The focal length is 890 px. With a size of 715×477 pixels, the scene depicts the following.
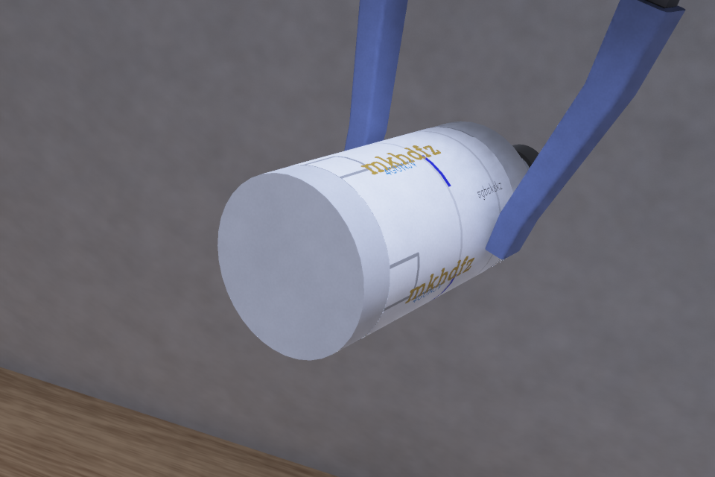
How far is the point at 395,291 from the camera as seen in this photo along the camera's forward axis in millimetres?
312

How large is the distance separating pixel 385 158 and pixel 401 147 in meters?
0.016

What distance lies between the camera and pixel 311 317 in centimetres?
31.3

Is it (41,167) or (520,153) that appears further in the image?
(41,167)

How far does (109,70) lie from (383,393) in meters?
0.495

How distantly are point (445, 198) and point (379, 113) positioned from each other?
0.065 m

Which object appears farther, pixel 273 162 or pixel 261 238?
pixel 273 162

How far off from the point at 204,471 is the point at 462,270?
1106mm

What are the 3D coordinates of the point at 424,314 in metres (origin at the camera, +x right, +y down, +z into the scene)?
(0.067, 0.076, 0.895)

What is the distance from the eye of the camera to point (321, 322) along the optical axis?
31.0cm

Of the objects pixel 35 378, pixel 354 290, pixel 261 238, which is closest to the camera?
pixel 354 290

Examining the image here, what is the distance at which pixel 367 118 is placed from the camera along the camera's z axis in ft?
1.244

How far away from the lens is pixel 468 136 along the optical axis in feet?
1.236

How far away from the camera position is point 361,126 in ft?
1.253

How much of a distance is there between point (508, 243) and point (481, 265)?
2.2 cm

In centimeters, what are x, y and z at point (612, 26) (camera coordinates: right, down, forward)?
(8.7, -7.3, 30.3)

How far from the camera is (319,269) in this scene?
305mm

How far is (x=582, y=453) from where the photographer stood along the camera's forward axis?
976 mm

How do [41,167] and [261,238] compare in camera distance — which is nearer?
[261,238]

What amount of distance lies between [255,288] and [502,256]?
0.329 ft

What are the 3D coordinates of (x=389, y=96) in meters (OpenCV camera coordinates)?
(0.014, -0.062, 0.385)

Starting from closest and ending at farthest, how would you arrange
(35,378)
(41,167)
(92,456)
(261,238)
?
1. (261,238)
2. (41,167)
3. (92,456)
4. (35,378)

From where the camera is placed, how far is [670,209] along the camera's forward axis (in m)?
0.655
